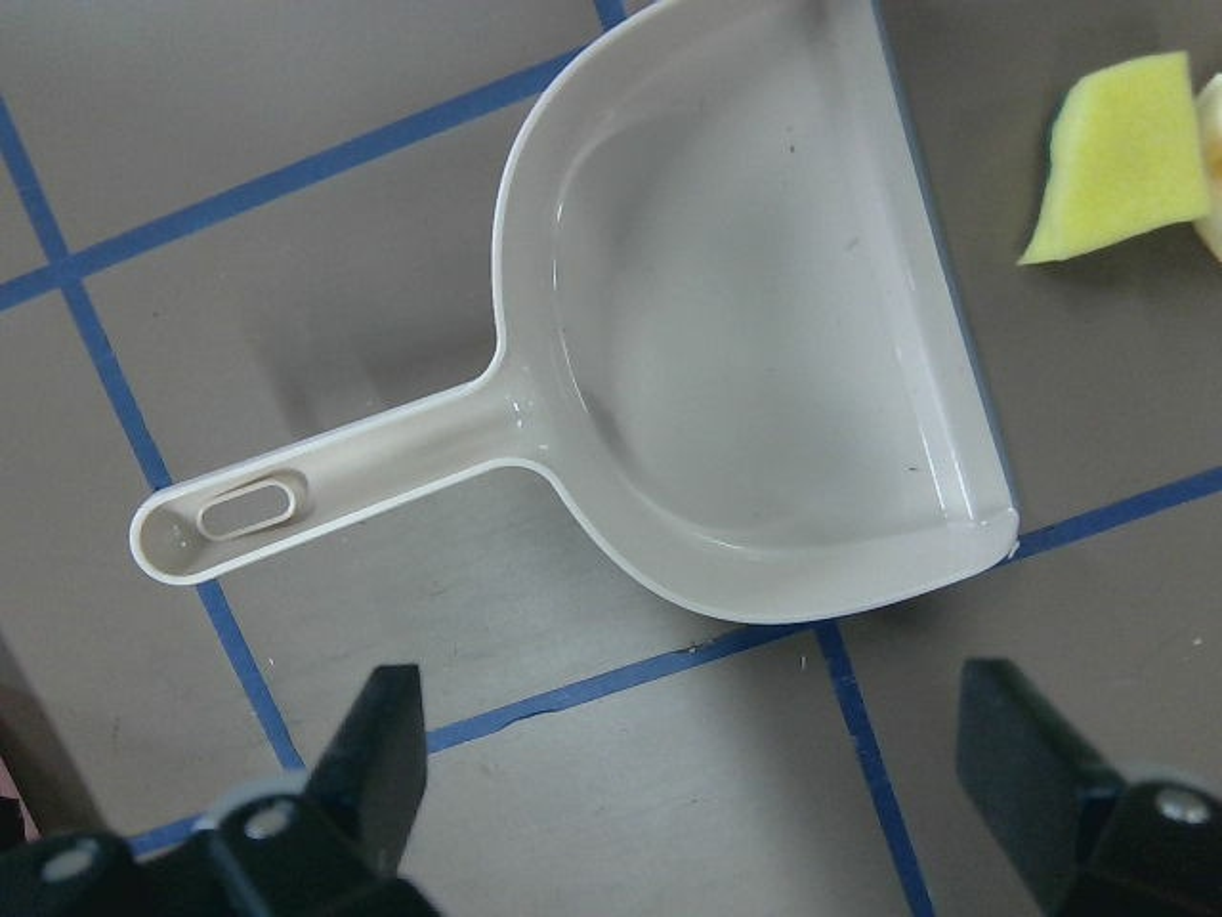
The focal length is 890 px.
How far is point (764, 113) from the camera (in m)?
0.335
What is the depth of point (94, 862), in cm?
9.0
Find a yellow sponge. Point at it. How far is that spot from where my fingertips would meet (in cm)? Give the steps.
Where the fingertips would meet: at (690, 672), depth ≈ 15.9 cm
Yellow sponge: at (1127, 180), depth ≈ 30.7 cm
Forward = object depth - fingertip depth = 30.7 - 15.9 = 14.8 cm
Right of the fingertips ≈ 16.2 cm
Down from the fingertips ≈ -13.4 cm
Distance = √(forward² + right² + down²) = √(14.8² + 16.2² + (-13.4)²) = 25.7 cm
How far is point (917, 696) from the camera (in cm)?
37.8
